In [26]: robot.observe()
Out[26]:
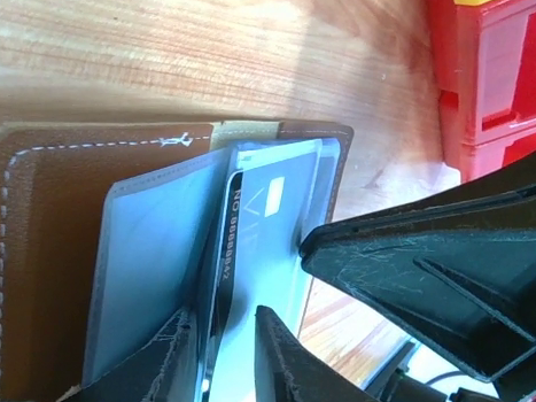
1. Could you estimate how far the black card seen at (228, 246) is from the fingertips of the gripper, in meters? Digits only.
0.025
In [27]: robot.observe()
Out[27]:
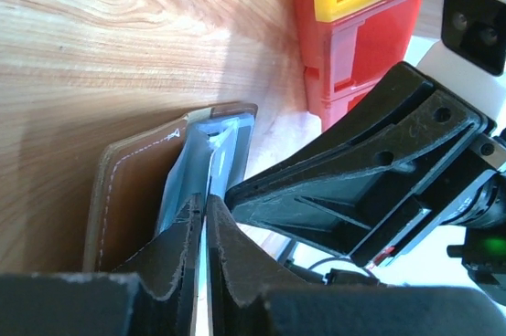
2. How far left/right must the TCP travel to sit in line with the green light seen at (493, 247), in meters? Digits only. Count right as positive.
0.199
